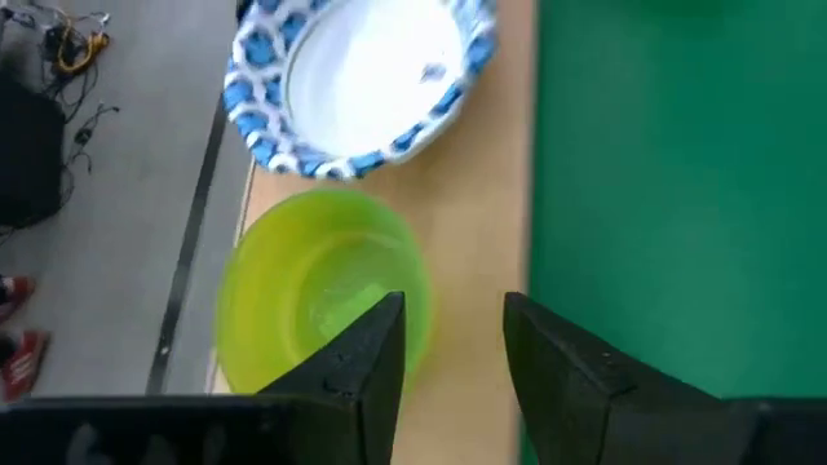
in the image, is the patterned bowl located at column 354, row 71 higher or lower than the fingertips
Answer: Higher.
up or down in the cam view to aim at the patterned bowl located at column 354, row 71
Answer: Up.
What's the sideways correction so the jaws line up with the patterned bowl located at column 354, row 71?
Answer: 2.1 inches to the left.
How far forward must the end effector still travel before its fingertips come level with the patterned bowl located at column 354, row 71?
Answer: About 8.4 inches.
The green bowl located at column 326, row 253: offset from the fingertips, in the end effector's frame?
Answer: 2.6 inches to the left / 1.7 inches down / 5.5 inches forward.
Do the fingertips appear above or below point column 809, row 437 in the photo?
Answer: Above.
